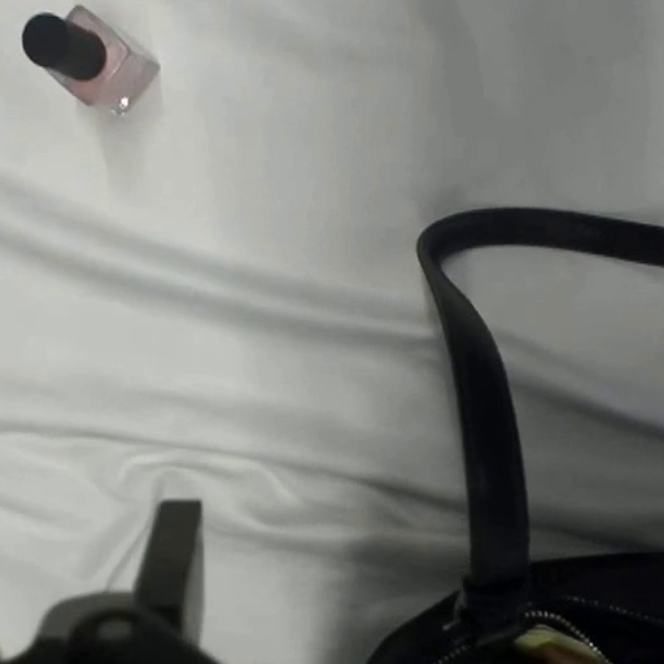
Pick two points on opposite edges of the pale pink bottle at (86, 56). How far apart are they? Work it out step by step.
Physical span ≈ 2.9 cm
Endpoints: (63, 88), (109, 26)
Apparent span = √((109 − 63)² + (88 − 26)²) = 77 px
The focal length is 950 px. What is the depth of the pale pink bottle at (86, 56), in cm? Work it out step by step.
Distance from the camera = focal length × physical span ÷ apparent span = 950 × 2.9 ÷ 77 = 35.8 cm
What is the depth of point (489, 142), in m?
0.379
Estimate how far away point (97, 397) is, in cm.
41.9
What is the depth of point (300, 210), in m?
0.394
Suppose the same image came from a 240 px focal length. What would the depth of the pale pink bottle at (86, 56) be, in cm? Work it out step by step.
Distance from the camera = focal length × physical span ÷ apparent span = 240 × 2.9 ÷ 77 = 9.0 cm
